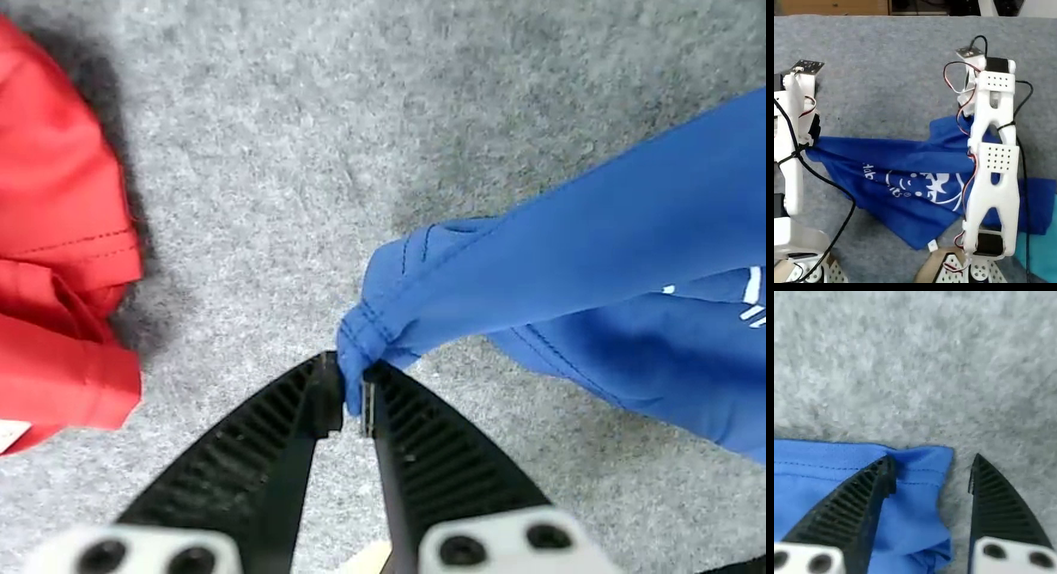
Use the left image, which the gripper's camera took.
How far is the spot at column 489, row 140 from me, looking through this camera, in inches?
7
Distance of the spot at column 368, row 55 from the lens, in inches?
6
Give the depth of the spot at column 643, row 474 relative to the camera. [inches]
10
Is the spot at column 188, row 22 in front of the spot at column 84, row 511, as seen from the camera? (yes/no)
yes
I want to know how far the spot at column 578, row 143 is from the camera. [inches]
7
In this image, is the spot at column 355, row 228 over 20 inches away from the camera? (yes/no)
no
